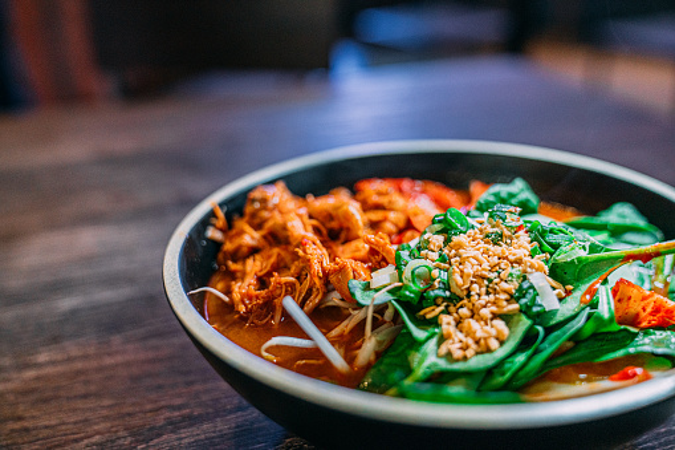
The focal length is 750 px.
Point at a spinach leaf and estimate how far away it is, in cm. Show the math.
Pixel: (470, 365)
Edges: (403, 381), (531, 325)
Size in pixels = sqrt((531 - 403)^2 + (381 - 325)^2) = 140 px
Physical size: about 4.7 cm
Depth = focal length * physical size / size in pixels = 750 * 4.7 / 140 = 25.2 cm
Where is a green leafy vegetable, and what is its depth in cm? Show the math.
Pixel: (619, 226)
Edges: (568, 221), (662, 232)
Size in pixels = sqrt((662 - 568)^2 + (232 - 221)^2) = 95 px
Physical size: about 4.3 cm
Depth = focal length * physical size / size in pixels = 750 * 4.3 / 95 = 33.9 cm
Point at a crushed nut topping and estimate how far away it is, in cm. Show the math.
Pixel: (480, 287)
Edges: (456, 359), (501, 223)
Size in pixels = sqrt((501 - 456)^2 + (359 - 223)^2) = 143 px
Physical size: about 5.1 cm
Depth = focal length * physical size / size in pixels = 750 * 5.1 / 143 = 26.7 cm
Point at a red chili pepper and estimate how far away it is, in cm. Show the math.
Pixel: (631, 375)
Edges: (610, 377), (650, 373)
Size in pixels = sqrt((650 - 610)^2 + (377 - 373)^2) = 40 px
Physical size: about 1.3 cm
Depth = focal length * physical size / size in pixels = 750 * 1.3 / 40 = 24.4 cm
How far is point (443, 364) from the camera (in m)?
0.252
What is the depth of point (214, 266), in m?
0.355
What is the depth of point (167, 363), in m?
0.356
